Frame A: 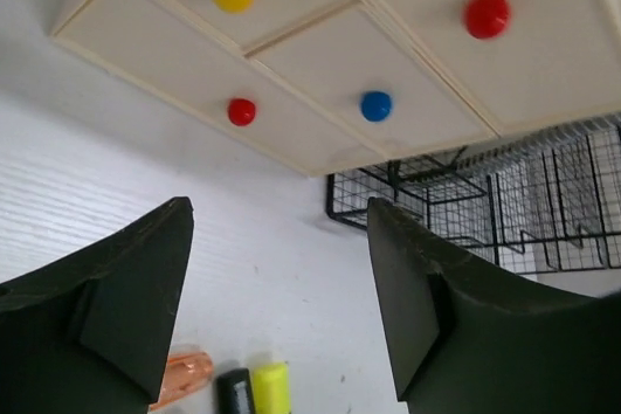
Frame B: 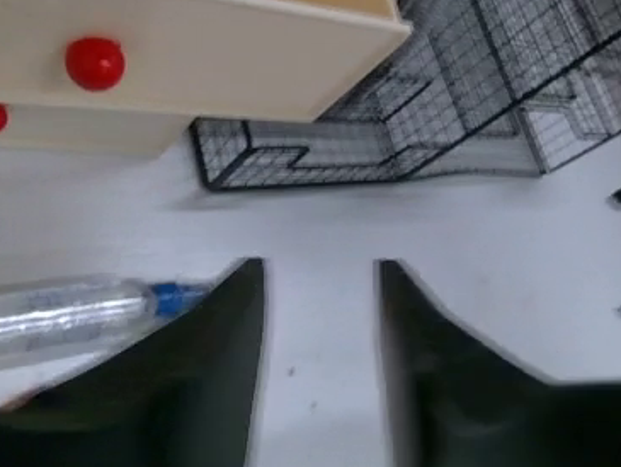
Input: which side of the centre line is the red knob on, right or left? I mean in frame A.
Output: Right.
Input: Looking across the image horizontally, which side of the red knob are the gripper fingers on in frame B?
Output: Right.
